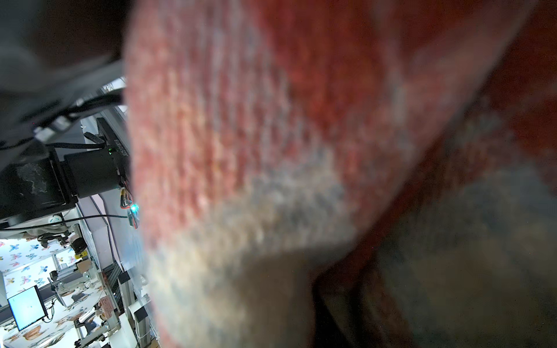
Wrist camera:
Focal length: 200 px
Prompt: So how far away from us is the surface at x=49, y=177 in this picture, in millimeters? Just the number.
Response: 256

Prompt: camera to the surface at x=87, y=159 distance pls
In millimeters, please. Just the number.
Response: 287

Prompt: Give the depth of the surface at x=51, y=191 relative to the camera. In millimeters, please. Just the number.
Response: 258

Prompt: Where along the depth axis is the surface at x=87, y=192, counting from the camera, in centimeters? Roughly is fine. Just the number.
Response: 29

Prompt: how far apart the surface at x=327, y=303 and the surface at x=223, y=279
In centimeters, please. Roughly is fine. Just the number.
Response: 4

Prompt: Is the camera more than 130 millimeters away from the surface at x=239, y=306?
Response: no

